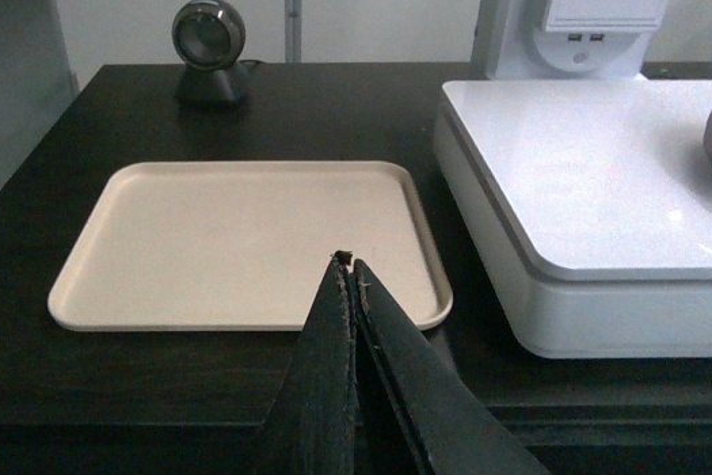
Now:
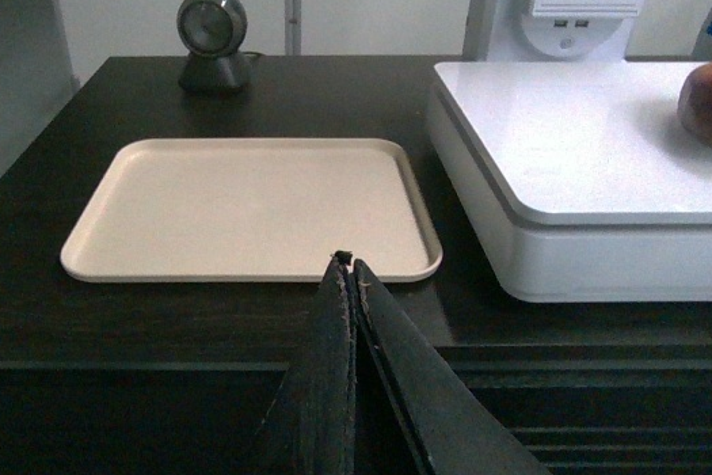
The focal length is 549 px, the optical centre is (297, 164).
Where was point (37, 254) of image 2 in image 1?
[24, 296]
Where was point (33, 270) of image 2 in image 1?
[20, 316]
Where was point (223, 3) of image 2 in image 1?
[219, 14]
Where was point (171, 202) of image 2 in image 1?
[166, 235]
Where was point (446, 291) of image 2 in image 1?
[457, 341]
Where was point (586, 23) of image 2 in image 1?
[602, 37]
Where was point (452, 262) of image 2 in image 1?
[463, 309]
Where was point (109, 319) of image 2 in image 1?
[99, 374]
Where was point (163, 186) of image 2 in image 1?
[158, 216]
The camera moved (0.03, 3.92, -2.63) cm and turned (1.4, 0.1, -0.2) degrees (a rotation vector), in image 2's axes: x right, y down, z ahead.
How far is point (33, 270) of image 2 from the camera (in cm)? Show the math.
Match in image 1: (20, 316)
Lens distortion: small
Corrected for the turn = (20, 316) rotated by (-1.4, -0.1, 0.2) degrees = (16, 330)
Parallax in y = 330 - 270 = 60 px
Pixels from centre = 330 - 164 = 166 px
Depth = (focal length · move down - pixels from centre · move ahead) / parallax = (549 · 3.92 - 166 · (-2.63)) / 60 = (2152.08 - (-436.58)) / 60 = 2588.66 / 60 = 43.1 cm
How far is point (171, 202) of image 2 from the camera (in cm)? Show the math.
Match in image 1: (166, 235)
Lens distortion: small
Corrected for the turn = (166, 235) rotated by (-1.4, -0.1, 0.2) degrees = (164, 248)
Parallax in y = 248 - 202 = 46 px
Pixels from centre = 248 - 164 = 84 px
Depth = (focal length · move down - pixels from centre · move ahead) / parallax = (549 · 3.92 - 84 · (-2.63)) / 46 = (2152.08 - (-220.92)) / 46 = 2373 / 46 = 51.6 cm
